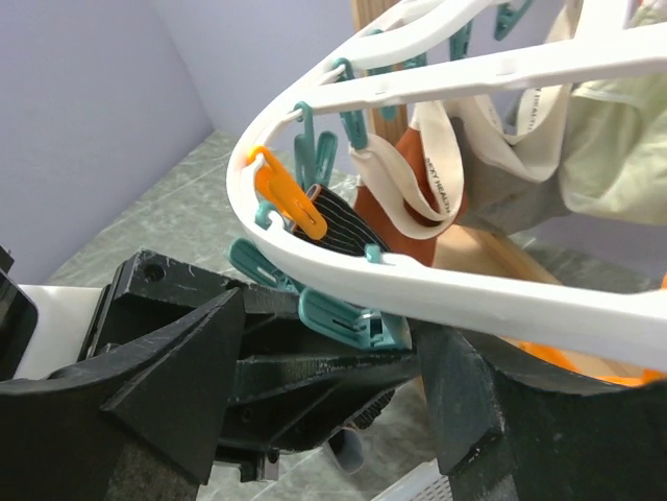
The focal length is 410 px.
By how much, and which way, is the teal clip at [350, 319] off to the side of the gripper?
Right 0.3 in
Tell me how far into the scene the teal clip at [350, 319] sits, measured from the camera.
About 6.4 in
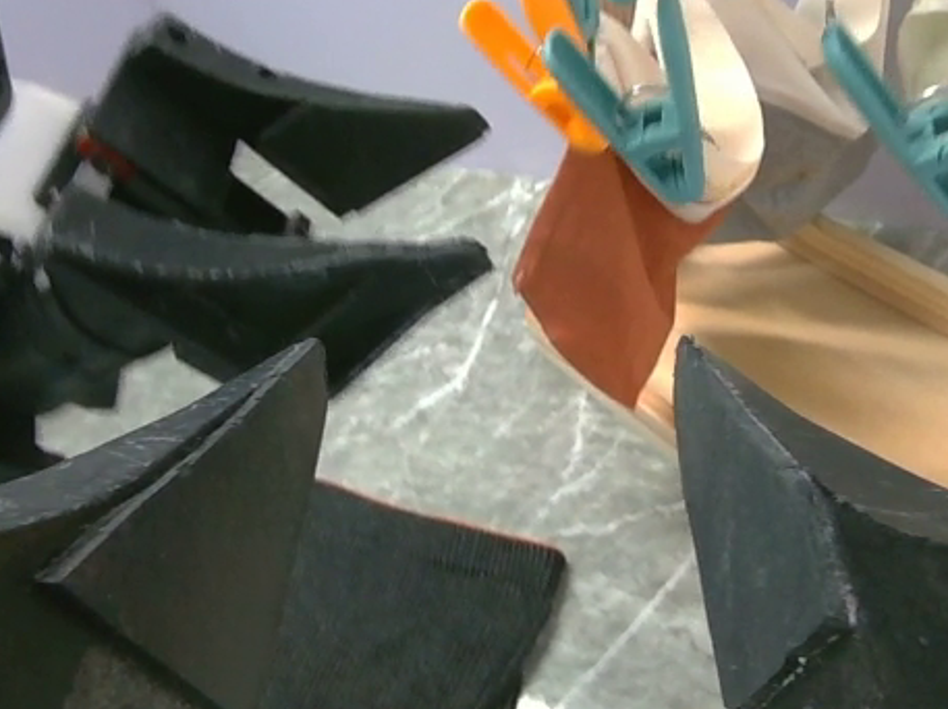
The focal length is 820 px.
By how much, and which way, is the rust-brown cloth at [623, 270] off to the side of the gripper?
Right 2.3 in
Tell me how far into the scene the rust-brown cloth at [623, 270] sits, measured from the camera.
About 18.2 in
